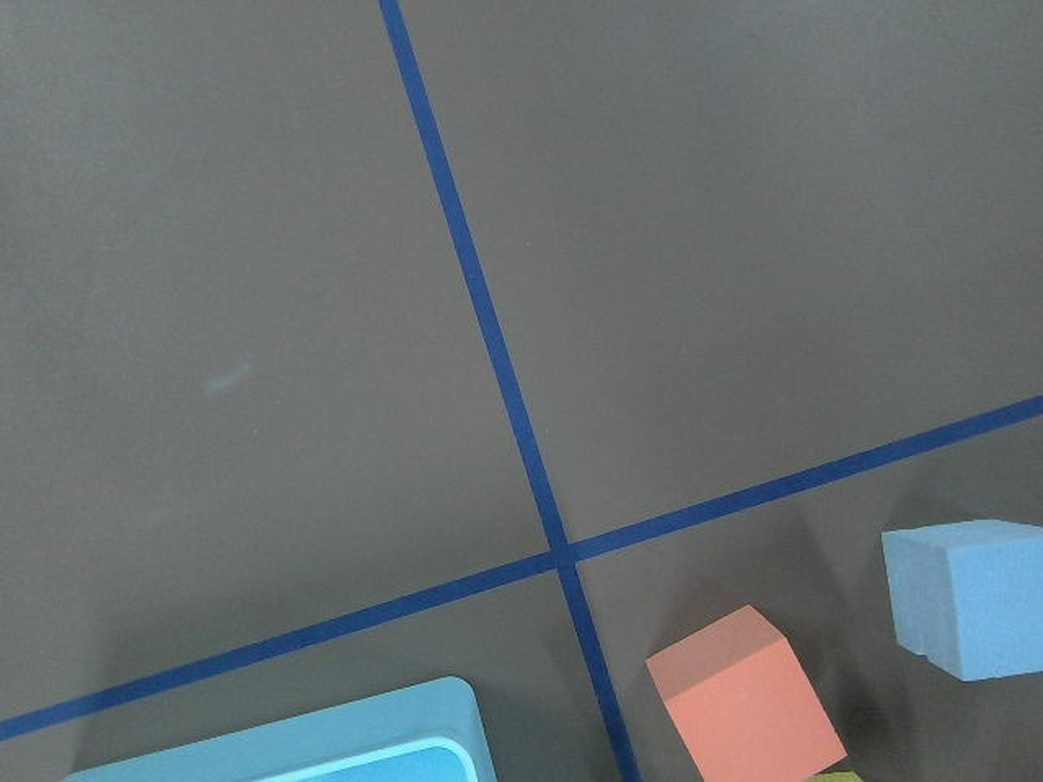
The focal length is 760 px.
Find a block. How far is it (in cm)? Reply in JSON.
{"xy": [743, 707], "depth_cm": 33.0}
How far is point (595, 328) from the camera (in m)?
0.40
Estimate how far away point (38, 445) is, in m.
0.39
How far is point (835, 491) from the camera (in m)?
0.40
